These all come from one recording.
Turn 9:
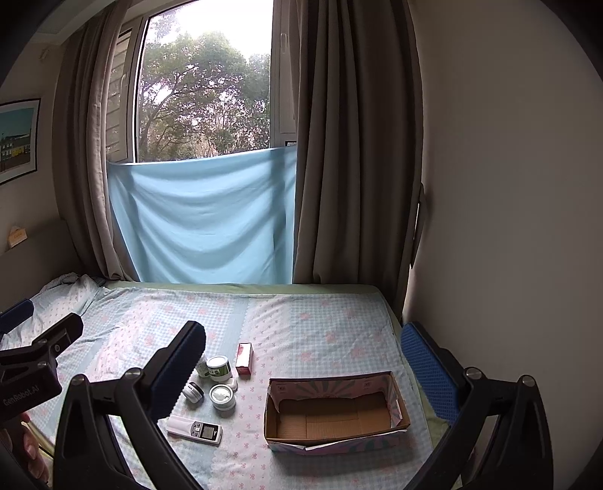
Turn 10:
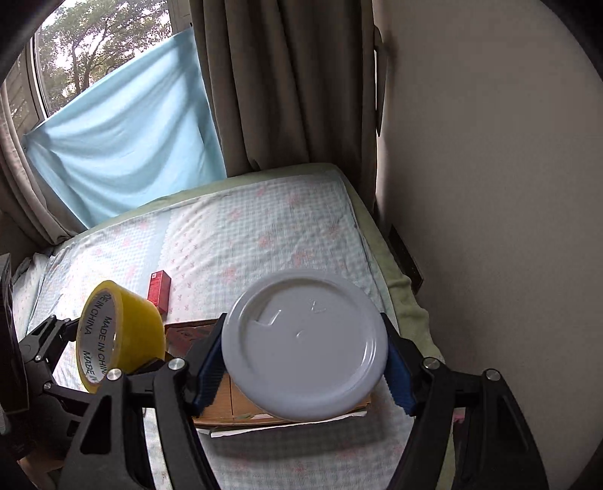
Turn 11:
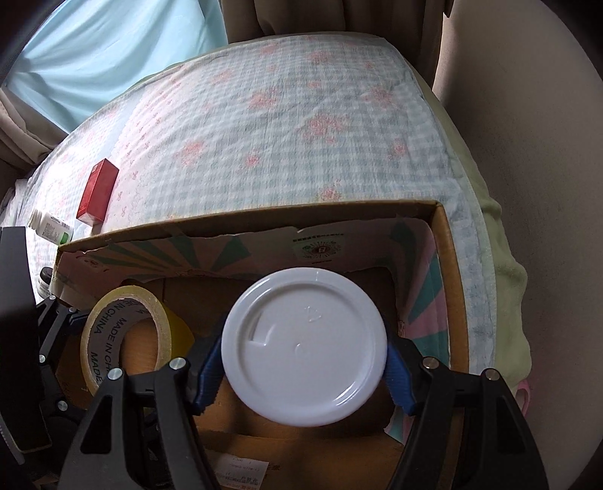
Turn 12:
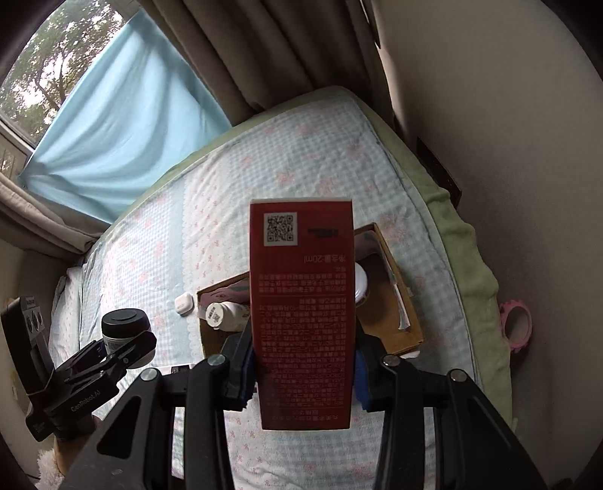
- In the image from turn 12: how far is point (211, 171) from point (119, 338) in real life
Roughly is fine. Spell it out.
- Fifty-nine centimetres.
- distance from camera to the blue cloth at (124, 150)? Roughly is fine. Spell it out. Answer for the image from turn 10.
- Seventy-six centimetres.
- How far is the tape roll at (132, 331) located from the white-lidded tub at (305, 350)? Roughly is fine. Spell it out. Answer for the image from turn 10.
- Twelve centimetres.
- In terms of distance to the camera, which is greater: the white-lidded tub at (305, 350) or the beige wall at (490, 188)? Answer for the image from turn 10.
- The beige wall.
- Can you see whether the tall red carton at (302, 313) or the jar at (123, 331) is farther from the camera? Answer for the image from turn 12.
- The jar.
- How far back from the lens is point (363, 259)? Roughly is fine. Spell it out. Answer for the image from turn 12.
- Thirty-seven centimetres.
